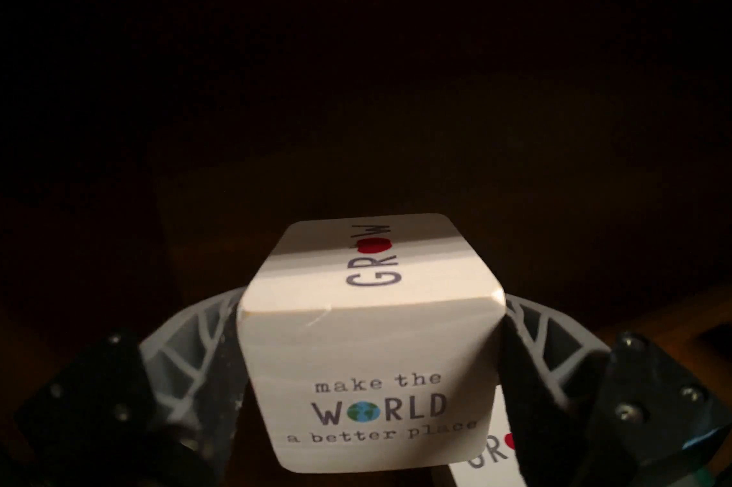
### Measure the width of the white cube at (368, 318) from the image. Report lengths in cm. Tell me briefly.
Looks like 7.0 centimetres.

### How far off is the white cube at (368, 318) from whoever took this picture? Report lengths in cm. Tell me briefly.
Maybe 7.9 centimetres.

